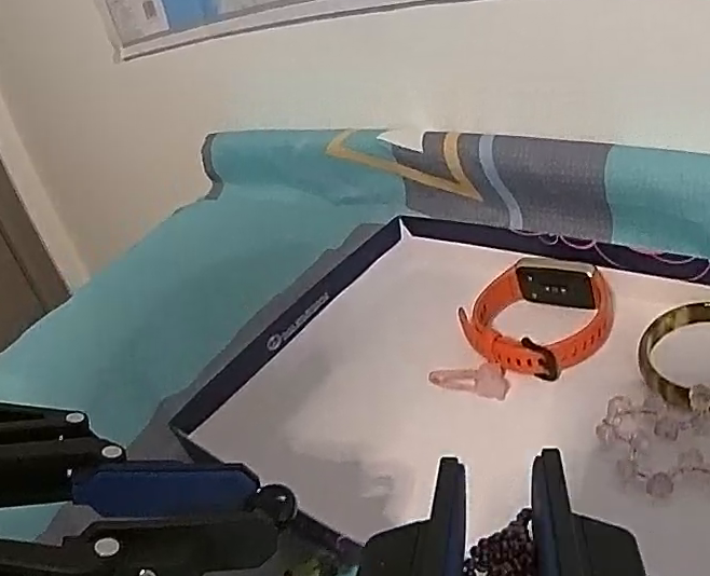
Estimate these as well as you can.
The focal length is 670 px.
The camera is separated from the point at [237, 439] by 31.8 cm.
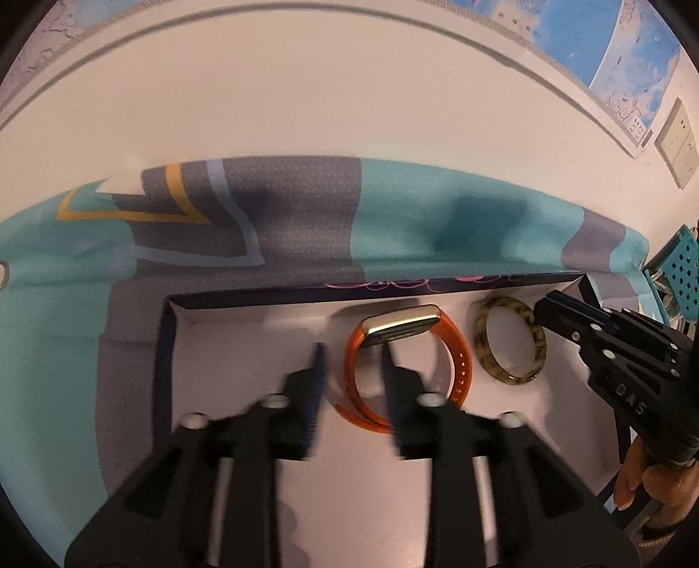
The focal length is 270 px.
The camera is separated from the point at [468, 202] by 17.9 cm.
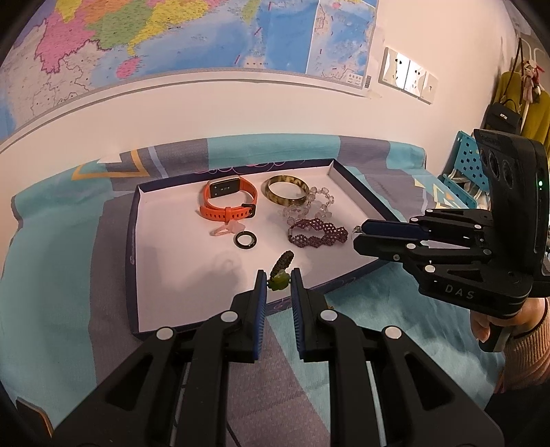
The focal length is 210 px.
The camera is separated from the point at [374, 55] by 28.9 cm.
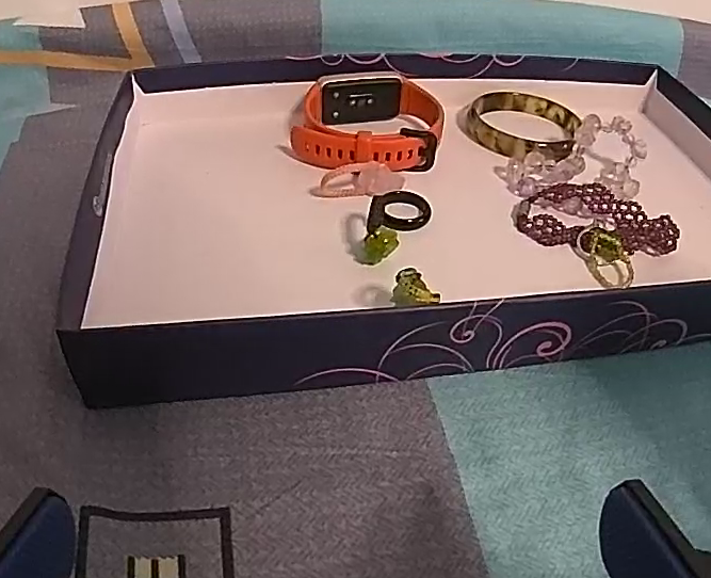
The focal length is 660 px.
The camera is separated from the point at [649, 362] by 20.9 cm.
